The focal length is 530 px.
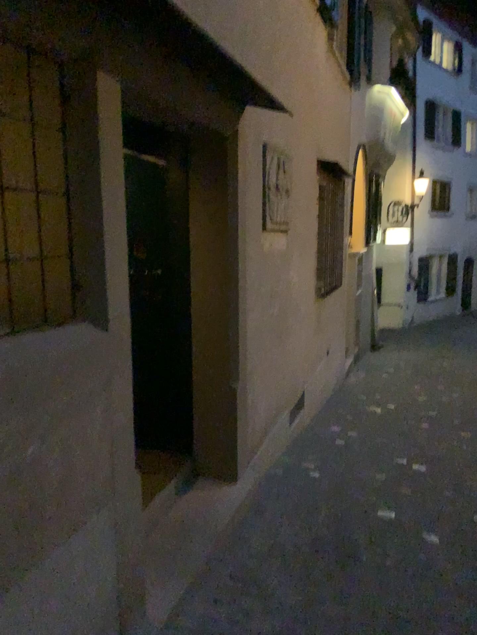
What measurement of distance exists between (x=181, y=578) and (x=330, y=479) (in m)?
1.88

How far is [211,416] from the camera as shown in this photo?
330 cm

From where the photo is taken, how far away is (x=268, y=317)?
4.00 meters

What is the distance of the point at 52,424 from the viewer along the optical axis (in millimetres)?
1564

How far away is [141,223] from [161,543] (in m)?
1.83

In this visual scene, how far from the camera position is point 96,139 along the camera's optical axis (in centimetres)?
172

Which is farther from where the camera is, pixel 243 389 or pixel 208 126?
pixel 243 389

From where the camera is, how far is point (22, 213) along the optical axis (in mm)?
1735

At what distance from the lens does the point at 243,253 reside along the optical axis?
3.30 meters

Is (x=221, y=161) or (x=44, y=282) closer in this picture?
(x=44, y=282)

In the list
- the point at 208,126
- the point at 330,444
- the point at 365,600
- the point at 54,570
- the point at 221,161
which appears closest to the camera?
the point at 54,570

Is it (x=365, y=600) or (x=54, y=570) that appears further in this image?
(x=365, y=600)

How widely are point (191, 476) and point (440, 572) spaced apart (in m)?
1.49

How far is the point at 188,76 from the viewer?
2.33 meters

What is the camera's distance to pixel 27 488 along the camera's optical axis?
1479 millimetres

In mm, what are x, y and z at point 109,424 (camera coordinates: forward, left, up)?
(1875, 454, -403)

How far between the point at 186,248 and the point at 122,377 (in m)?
1.40

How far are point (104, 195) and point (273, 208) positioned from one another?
229cm

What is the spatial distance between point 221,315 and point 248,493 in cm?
117

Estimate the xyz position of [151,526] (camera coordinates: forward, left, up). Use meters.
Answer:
(2.89, 0.47, -1.18)

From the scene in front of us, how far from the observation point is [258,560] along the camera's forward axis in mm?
2762

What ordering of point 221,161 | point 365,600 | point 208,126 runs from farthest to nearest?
point 221,161 → point 208,126 → point 365,600

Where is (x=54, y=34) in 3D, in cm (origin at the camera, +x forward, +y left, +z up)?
(156, 54, 81)
